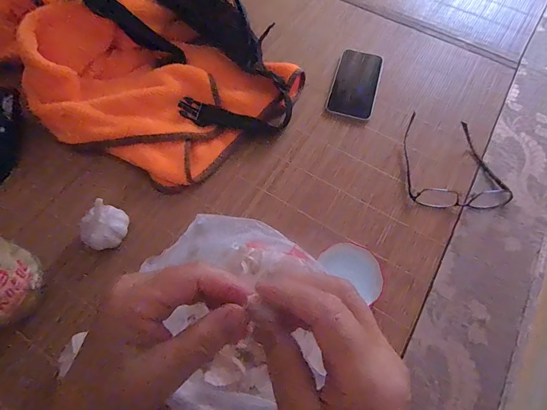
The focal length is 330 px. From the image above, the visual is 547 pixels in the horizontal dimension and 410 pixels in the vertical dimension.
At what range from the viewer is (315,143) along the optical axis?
0.499 meters

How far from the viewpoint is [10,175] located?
46.5 cm

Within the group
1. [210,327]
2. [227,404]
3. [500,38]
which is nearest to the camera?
[210,327]

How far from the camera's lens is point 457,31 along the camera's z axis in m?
0.631

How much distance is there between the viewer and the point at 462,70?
0.581m

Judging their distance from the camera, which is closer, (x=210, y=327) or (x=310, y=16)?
(x=210, y=327)

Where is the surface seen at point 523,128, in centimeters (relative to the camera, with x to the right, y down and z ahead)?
(39.0, -11.9, 52.1)

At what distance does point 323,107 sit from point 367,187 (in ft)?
0.501

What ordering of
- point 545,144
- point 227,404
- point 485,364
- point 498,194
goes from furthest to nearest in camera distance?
1. point 545,144
2. point 498,194
3. point 485,364
4. point 227,404

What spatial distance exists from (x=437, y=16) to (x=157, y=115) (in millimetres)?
570

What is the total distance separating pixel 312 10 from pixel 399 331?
59.0cm

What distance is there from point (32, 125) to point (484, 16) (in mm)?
816

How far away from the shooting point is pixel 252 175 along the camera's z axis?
0.472m

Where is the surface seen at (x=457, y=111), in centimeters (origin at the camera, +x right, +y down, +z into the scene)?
(29.5, -15.0, 53.5)

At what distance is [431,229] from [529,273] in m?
0.123

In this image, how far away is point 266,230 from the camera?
0.358 m

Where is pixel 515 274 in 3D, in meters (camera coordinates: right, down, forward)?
(0.301, 0.087, 0.416)

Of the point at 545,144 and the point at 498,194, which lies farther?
the point at 545,144

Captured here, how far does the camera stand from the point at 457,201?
0.455m

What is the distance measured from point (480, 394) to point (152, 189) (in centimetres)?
45.6

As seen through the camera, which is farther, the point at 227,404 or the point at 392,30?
the point at 392,30

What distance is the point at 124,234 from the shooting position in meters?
0.416

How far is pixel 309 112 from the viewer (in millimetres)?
523
